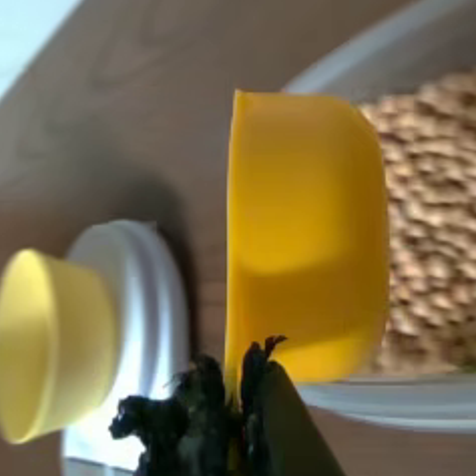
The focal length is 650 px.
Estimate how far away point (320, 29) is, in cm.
34.3
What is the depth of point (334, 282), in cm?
12.5
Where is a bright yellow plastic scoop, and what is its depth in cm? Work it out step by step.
Pixel: (308, 185)
Opposite edges: (305, 379), (309, 96)
Span in the image = √((309 - 305)² + (379 - 96)²) = 283 px
True span ≈ 5.8 cm
Depth = focal length × true span / span in the image = 650 × 5.8 / 283 = 13.3 cm
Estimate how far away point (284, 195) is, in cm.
12.9
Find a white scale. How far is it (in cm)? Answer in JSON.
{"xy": [121, 248], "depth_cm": 41.4}
